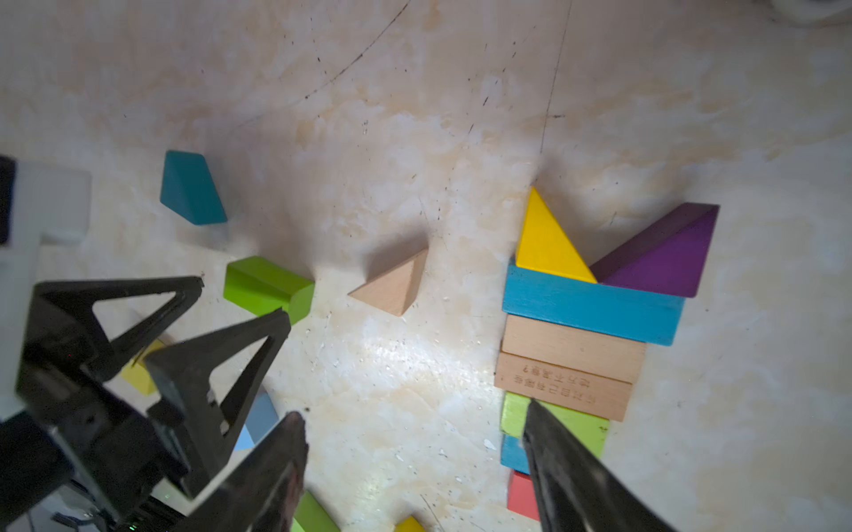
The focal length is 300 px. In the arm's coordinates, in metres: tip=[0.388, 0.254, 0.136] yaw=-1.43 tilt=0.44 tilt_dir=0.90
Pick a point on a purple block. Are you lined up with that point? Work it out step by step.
Purple block: pixel (658, 263)
Where the gripper would land: (472, 309)
Error right in the picture ≈ 0.095 m
Error up in the picture ≈ 0.040 m
Picture right, in the arm's axes = (cos(yaw), sin(yaw)) = (cos(-1.43), sin(-1.43)) = (0.140, -0.990)
Picture up, in the arm's axes = (-sin(yaw), cos(yaw)) = (0.990, 0.140)
Move = error right × picture right + error up × picture up = 0.095 × (0.140, -0.990) + 0.040 × (0.990, 0.140) = (0.053, -0.088) m
Target = tip + move = (0.388, 0.254) + (0.053, -0.088) = (0.441, 0.166) m
Distance to move = √(0.053² + (-0.088)²) = 0.103 m
Lined up (within 0.02 m)? 0.103 ≥ 0.02, so no
